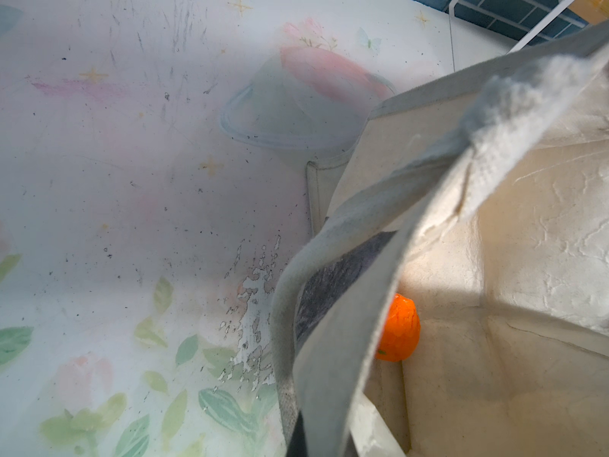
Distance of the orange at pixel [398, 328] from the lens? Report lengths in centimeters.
The camera is 22 centimeters from the orange at pixel [398, 328].

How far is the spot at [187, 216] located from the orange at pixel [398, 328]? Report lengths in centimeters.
Around 23 centimeters, point to point.

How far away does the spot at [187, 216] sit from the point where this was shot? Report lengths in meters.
0.27 meters.

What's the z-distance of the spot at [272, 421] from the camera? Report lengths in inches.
9 inches or so.

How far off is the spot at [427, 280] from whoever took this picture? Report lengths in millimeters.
It's about 281 millimeters away.

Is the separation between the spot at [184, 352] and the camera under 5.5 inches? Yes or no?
no

